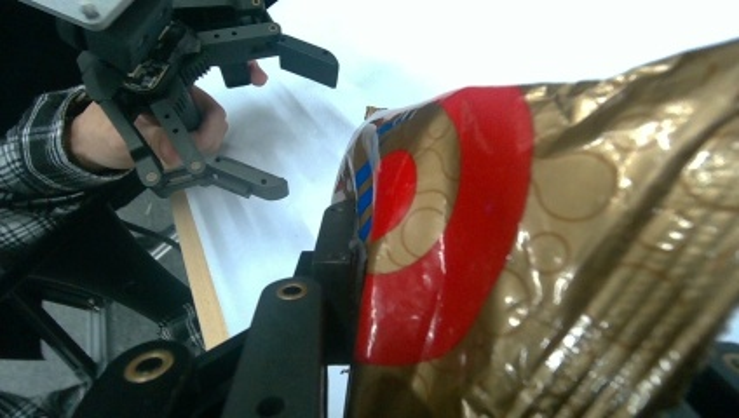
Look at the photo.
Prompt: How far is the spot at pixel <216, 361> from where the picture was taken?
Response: ~7 cm.

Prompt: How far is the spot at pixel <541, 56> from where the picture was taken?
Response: ~24 cm.

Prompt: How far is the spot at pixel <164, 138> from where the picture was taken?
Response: ~21 cm.

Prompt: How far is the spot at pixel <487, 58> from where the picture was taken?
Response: ~25 cm.

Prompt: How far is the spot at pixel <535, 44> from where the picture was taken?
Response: ~24 cm.

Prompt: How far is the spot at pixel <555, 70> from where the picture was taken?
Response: ~23 cm.

